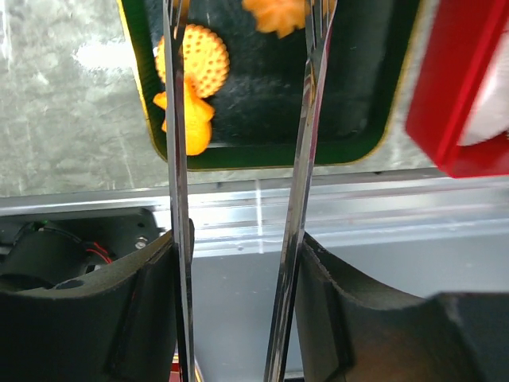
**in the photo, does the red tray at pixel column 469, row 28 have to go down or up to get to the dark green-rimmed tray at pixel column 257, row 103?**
Down.

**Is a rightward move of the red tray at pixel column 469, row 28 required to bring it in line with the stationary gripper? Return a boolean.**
False

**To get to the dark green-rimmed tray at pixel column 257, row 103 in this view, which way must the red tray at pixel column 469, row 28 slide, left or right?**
Left.

